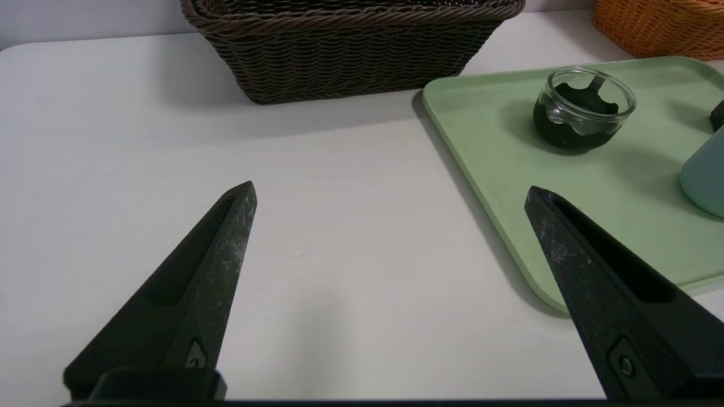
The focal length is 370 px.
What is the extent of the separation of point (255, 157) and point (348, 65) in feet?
0.402

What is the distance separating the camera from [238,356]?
0.217 meters

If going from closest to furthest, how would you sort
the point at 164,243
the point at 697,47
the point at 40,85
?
the point at 164,243 → the point at 40,85 → the point at 697,47

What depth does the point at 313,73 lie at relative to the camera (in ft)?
1.121

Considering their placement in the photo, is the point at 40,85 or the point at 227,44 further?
the point at 40,85

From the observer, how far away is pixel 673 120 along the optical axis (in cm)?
38.6

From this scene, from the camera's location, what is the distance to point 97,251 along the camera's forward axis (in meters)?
0.255

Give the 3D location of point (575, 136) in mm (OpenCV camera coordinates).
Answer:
(190, -62, 321)

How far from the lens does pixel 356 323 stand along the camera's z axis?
0.764 feet

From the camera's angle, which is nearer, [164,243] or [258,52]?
[164,243]

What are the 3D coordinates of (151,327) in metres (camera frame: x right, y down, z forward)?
(-0.040, 0.023, 0.068)

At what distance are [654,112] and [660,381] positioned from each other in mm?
440

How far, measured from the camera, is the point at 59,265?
0.247 metres

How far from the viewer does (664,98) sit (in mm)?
411

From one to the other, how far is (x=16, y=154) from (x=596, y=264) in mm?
419

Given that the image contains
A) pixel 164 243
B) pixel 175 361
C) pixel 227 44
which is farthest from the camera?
pixel 227 44

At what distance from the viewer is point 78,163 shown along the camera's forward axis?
0.306 m

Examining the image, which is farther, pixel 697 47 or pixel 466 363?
pixel 697 47

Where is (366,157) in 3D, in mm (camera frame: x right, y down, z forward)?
(5, -43, 328)

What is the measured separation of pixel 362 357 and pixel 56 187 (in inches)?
10.86

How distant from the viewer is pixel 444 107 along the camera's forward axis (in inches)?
14.72

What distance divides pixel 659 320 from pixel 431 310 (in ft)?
0.582

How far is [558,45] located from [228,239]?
54.1 cm
